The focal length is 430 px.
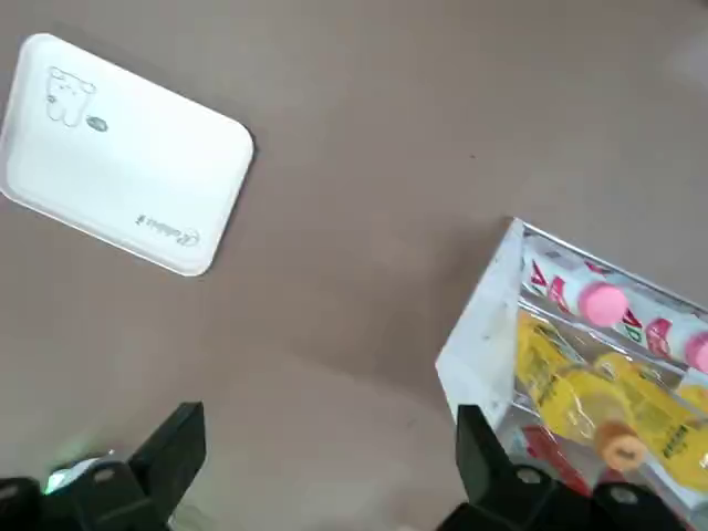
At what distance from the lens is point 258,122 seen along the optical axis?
0.55m

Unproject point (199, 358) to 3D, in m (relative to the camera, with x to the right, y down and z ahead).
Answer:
(-0.232, 0.130, 0.637)

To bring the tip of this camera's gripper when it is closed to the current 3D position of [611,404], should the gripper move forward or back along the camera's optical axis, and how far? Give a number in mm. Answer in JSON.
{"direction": "forward", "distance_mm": 175}

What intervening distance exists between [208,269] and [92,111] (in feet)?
0.82

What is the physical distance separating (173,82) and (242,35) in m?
0.11

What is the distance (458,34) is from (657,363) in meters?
0.47

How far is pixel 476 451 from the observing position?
0.364 ft

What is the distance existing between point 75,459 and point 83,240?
0.36m

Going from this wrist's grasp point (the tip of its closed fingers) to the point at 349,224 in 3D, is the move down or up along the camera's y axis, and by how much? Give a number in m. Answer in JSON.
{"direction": "up", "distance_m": 0.115}

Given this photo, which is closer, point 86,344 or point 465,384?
point 465,384

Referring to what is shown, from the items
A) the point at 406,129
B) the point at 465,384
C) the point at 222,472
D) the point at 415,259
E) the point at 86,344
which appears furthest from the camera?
the point at 222,472

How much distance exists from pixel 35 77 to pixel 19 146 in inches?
3.64

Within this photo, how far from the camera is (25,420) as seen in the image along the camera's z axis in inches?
26.40

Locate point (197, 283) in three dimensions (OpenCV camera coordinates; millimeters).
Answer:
(-225, 17, 608)

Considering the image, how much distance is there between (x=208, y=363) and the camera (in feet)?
2.09

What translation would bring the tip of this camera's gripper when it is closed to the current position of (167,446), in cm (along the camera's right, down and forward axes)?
(-4.2, -0.4, -4.3)

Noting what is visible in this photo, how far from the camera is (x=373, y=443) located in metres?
0.66

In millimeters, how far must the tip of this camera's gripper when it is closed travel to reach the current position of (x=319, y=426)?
540

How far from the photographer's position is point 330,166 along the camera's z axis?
564 mm

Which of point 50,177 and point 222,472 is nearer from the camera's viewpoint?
point 50,177

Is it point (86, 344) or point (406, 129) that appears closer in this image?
point (406, 129)

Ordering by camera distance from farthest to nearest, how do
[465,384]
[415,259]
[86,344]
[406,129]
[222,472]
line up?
[222,472] → [86,344] → [415,259] → [406,129] → [465,384]

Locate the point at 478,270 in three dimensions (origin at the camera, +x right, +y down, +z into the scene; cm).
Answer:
(16.9, -0.2, 59.3)

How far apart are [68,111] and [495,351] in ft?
2.00

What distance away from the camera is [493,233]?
58.0cm

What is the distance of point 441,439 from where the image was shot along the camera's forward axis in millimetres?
659

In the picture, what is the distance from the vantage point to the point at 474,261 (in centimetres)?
59.0
